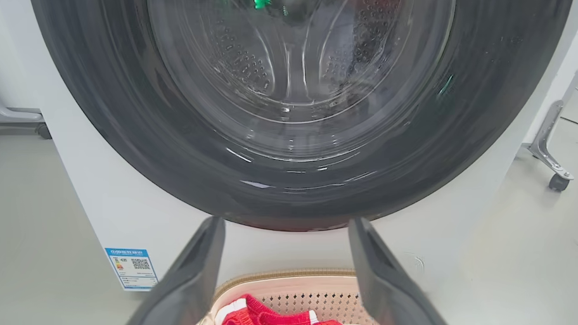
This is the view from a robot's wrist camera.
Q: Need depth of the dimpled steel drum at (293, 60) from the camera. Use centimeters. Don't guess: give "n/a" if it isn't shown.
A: approximately 35.6 centimeters
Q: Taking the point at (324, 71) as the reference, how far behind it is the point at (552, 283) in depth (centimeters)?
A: approximately 25.5 centimeters
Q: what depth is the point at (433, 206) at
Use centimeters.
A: approximately 42.4 centimeters
